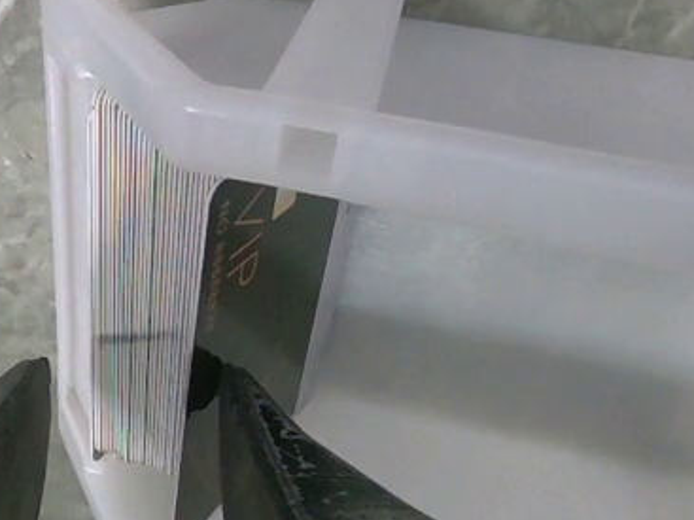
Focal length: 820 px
Camera-to-point at x=358, y=509 range, in mm? A rough figure will do. Leave out the unit.
83
What is the direct line distance between the credit cards seen at x=146, y=278 and the white tray seen at x=596, y=165, in mm? A rough figure will do. Leave out the unit.
73
In terms of distance to the camera, which is greater: the white tray seen at x=596, y=165 or the point at x=203, y=503?
point at x=203, y=503
What distance is the credit cards seen at x=146, y=278 from the camera at, in mm? A rough figure will do. Leave out the unit.
136
From where this photo was taken, how far away is the dark card seen at x=275, y=278, in mm? A rough figure will do. Leave out the unit.
159
